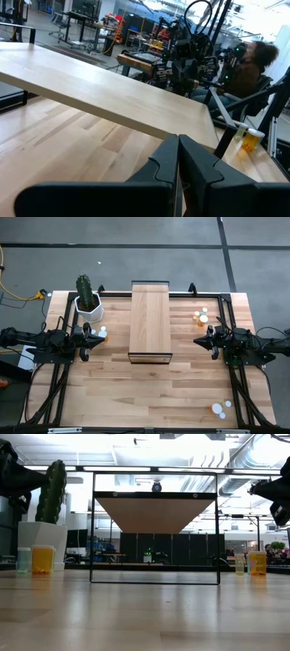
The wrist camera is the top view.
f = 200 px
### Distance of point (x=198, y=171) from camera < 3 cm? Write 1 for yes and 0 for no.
0

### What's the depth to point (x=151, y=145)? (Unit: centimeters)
48.7 cm

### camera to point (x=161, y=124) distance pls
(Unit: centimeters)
23.9 cm

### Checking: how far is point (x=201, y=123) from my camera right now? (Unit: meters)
0.289 m

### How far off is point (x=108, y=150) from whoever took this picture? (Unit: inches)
16.7 in

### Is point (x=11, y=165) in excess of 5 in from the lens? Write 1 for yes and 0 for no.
1

